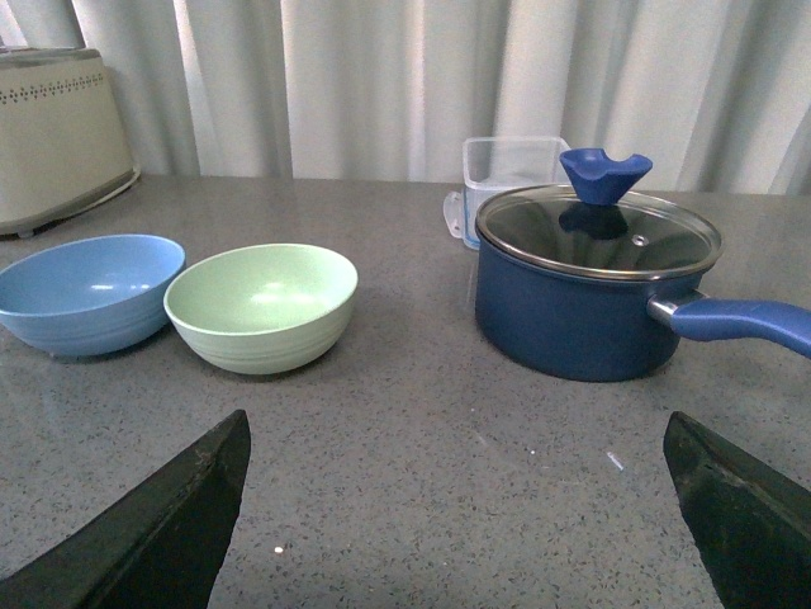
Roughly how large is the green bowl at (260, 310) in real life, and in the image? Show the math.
Real size ≈ 12.8 cm
Edge pixels: (165, 308), (351, 308)
Size in the image = 351 - 165 = 186 px
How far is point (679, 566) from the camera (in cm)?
24.0
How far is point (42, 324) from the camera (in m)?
0.331
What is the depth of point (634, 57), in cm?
65.6
